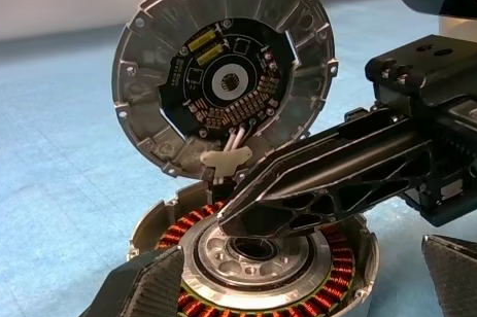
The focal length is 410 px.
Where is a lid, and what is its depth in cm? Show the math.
Location: (227, 65)
Endpoints: (119, 121), (324, 11)
Apparent span = √((324 − 119)² + (121 − 11)²) = 233 px
True span ≈ 8.5 cm
Depth = focal length × true span ÷ apparent span = 410 × 8.5 ÷ 233 = 15.0 cm
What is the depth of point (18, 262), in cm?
18.4
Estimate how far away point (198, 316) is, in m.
0.13
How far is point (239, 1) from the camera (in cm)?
13.7
